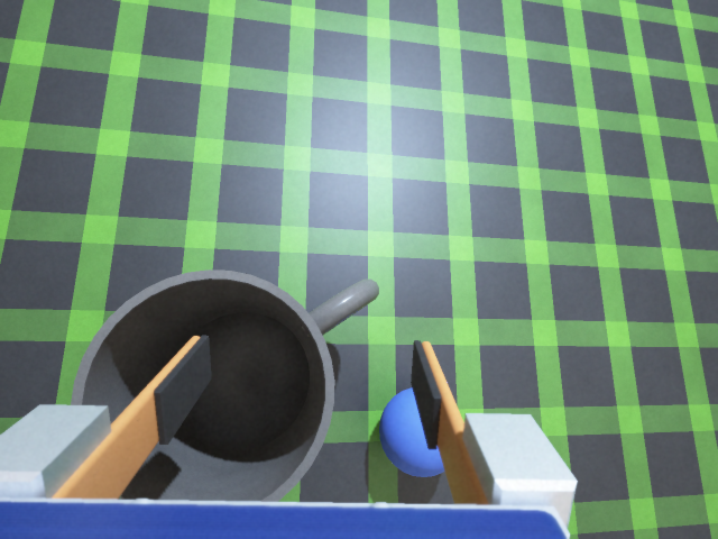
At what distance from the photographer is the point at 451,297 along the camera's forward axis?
0.250 meters

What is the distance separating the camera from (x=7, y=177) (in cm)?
22.0

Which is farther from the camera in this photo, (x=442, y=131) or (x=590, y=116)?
(x=590, y=116)

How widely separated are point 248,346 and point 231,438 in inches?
1.85

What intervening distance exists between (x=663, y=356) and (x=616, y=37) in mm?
250

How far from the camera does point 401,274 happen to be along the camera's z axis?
0.812 ft

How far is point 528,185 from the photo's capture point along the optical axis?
0.911 ft

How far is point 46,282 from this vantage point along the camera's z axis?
0.212m

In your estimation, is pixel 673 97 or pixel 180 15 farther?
pixel 673 97

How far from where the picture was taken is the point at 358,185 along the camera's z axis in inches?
10.06

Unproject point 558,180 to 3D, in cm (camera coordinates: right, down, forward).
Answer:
(14.0, -6.3, 28.3)

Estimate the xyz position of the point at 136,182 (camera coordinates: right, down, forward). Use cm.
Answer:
(-12.8, -5.0, 23.2)

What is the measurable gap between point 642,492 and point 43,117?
417 millimetres

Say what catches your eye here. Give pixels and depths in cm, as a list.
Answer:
- mug [239, 390]: 21.3 cm
- ball [407, 438]: 18.9 cm

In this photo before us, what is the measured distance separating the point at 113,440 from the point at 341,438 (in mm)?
157

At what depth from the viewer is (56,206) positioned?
0.727ft

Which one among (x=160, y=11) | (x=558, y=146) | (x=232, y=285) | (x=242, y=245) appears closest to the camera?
(x=232, y=285)

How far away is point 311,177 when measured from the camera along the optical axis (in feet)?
0.824
